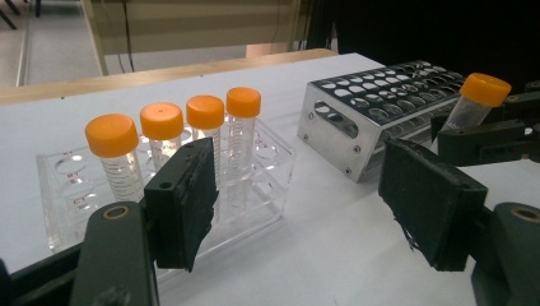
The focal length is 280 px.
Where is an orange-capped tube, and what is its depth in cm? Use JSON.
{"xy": [162, 117], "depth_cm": 13.6}
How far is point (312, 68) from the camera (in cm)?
55.5
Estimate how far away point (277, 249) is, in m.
0.223
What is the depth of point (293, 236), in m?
0.235
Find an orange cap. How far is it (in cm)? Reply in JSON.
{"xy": [110, 130], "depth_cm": 12.4}
